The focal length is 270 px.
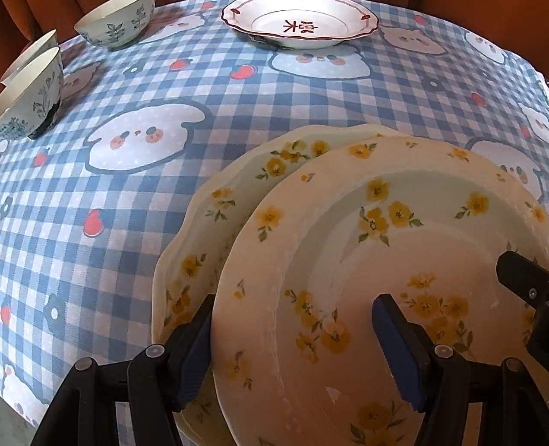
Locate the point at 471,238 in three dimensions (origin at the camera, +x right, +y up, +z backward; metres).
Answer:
(0.112, -0.009, -0.122)

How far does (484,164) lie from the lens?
0.119 meters

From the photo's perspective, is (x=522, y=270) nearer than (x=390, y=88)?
Yes

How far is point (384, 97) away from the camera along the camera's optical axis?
207 mm

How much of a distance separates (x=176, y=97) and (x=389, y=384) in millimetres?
262

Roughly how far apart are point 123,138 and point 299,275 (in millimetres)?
190

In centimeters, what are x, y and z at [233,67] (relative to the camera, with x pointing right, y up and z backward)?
(-4.2, 15.1, -22.5)

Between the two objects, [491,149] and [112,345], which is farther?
[491,149]

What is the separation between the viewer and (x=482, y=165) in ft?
0.388

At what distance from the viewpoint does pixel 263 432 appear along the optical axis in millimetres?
75

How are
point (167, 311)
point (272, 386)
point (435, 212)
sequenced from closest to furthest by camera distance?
point (272, 386)
point (167, 311)
point (435, 212)

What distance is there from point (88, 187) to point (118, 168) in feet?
0.105

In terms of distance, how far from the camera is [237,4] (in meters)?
0.241

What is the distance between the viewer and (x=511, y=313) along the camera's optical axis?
0.323 ft

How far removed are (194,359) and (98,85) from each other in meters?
0.324

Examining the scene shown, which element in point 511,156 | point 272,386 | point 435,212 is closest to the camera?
point 272,386

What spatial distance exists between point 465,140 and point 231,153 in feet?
0.669

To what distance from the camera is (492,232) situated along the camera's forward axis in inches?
4.53

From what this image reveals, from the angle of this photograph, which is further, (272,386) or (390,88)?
(390,88)

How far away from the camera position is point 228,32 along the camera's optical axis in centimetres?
26.2

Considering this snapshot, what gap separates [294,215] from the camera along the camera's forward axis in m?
0.113

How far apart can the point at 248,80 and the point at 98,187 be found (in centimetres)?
15.8

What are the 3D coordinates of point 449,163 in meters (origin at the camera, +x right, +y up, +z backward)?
(0.096, 0.034, -0.120)
